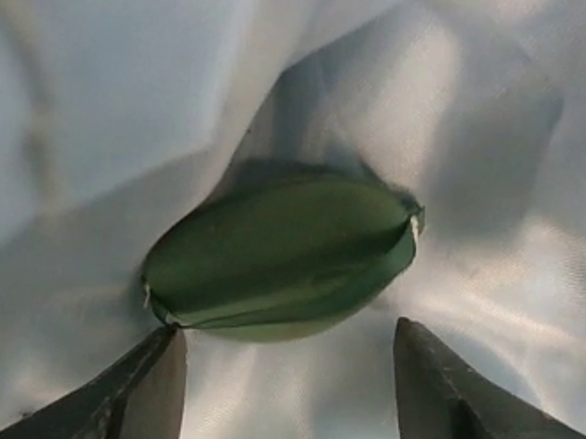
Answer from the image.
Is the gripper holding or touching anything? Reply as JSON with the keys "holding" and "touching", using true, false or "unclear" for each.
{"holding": false, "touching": "unclear"}
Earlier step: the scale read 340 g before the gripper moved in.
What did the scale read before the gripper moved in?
340 g
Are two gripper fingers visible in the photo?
Yes, two are visible.
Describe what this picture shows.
A green, leaf-like bundle with pinched ends lies on a pale, shiny, wrinkled sheet, with two dark gripper fingertips at the bottom of the view.
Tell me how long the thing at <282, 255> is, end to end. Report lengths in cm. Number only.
5.3
